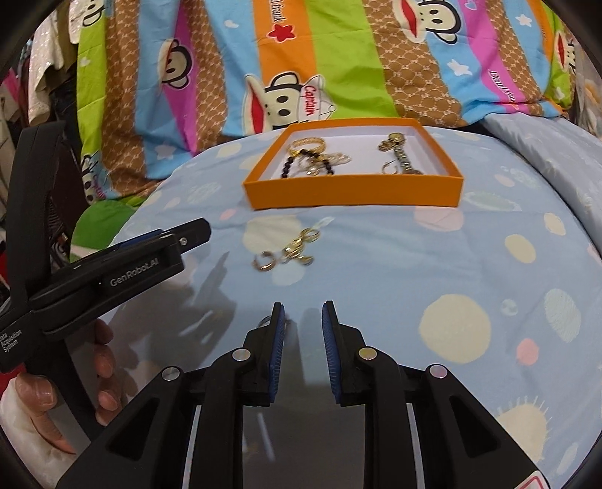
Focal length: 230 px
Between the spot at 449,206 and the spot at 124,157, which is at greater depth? The spot at 124,157.
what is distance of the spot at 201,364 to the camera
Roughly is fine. Approx. 13 cm.
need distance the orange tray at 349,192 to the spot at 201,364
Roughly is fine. Approx. 18 cm.
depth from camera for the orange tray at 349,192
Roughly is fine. Approx. 20 cm.
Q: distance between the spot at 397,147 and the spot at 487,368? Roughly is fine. Approx. 27 cm.
